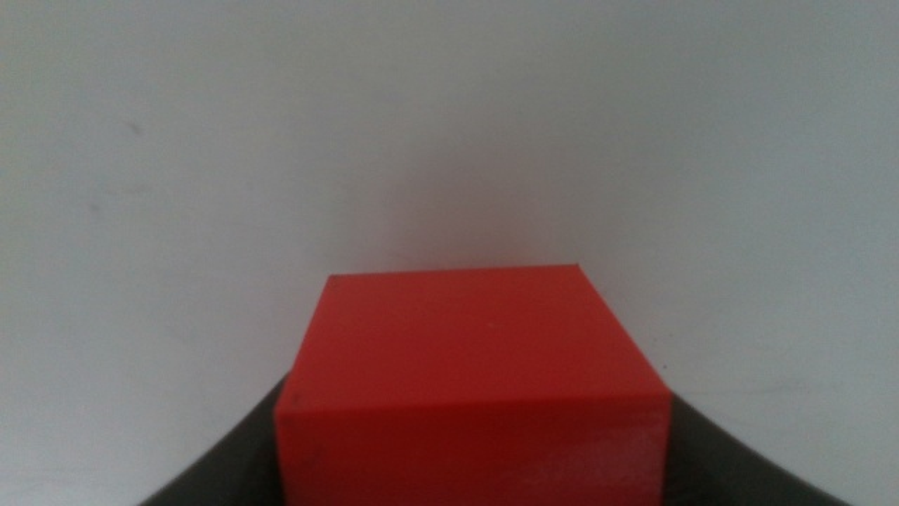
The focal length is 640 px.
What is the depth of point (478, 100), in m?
0.134
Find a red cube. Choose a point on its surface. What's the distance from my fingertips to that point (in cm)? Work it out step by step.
Where the fingertips would meet: pixel (470, 418), depth ≈ 11.9 cm
Red cube: pixel (475, 394), depth ≈ 8.5 cm
Forward = object depth - fingertip depth = 8.5 - 11.9 = -3.4 cm
Right of the fingertips ≈ 0.0 cm
Down from the fingertips ≈ -1.2 cm
Straight-line distance = √(forward² + right² + down²) = √((-3.4)² + 0.0² + (-1.2)²) = 3.6 cm
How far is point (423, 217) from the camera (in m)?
0.138
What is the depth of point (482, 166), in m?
0.137
